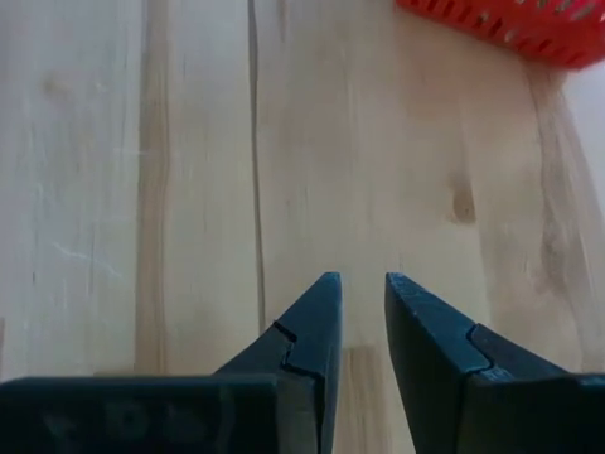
Estimate the distance that separates pixel [179, 261] and pixel [354, 291].
[A] 0.065 meters [B] 0.041 meters
Answer: [A] 0.065 meters
distance camera pixel [160, 349]
[A] 0.148 meters [B] 0.217 meters
Answer: [A] 0.148 meters
Can you tell me which is farther away, pixel [179, 261] or pixel [327, 342]?
[A] pixel [327, 342] [B] pixel [179, 261]
Answer: [B] pixel [179, 261]
Check whether the distance from the camera to pixel [354, 291] exceeds 0.2 meters.
[A] No [B] Yes
Answer: [A] No
What's the distance to pixel [203, 255] from the camera position?
[A] 0.155 meters [B] 0.088 meters
Answer: [A] 0.155 meters
